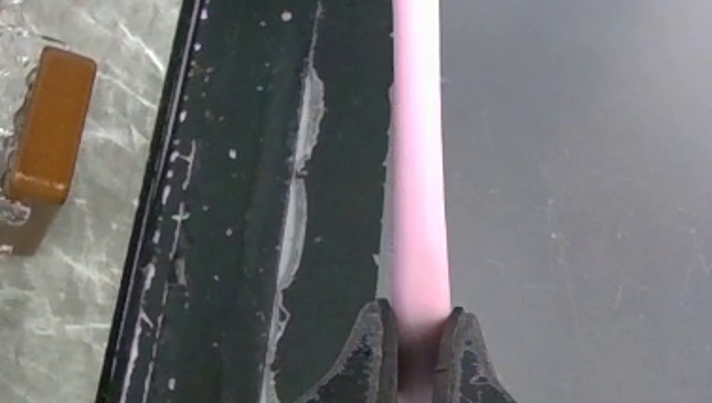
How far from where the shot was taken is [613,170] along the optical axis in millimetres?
554

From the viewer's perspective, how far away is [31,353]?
0.352 meters

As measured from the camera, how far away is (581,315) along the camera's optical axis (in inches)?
19.52

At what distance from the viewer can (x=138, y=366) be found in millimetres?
368

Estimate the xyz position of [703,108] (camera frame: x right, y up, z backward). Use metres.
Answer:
(0.283, 0.076, -0.632)

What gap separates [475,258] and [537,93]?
13.9 centimetres

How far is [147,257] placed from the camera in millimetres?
386

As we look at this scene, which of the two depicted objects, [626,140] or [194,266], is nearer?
[194,266]

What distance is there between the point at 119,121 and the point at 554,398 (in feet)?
0.921

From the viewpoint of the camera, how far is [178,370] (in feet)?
1.230

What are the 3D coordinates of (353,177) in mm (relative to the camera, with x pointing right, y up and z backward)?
(0, 12, -448)

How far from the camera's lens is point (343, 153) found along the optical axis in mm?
451

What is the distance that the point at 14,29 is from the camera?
0.392 metres

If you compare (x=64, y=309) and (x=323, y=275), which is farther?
(x=323, y=275)

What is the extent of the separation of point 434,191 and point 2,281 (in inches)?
11.06

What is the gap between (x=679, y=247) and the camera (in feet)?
1.845

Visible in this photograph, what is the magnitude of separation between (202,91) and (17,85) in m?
0.091

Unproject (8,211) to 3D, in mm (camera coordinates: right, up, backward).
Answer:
(-123, -4, -310)

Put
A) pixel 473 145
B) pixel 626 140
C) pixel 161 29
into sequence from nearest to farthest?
pixel 161 29, pixel 473 145, pixel 626 140

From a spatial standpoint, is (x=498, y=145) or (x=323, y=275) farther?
(x=498, y=145)

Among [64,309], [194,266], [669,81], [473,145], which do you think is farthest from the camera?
[669,81]

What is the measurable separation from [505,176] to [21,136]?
0.951ft

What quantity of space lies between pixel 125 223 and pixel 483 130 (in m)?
0.225
